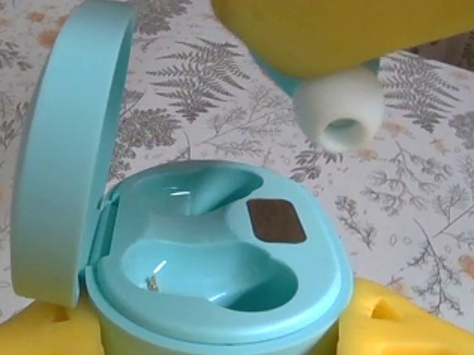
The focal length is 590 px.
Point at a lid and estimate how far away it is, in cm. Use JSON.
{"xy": [71, 128], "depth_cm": 6.4}
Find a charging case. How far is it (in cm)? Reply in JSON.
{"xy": [210, 265], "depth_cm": 8.7}
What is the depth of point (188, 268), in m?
0.086
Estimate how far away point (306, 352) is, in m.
0.073
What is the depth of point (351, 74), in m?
0.074
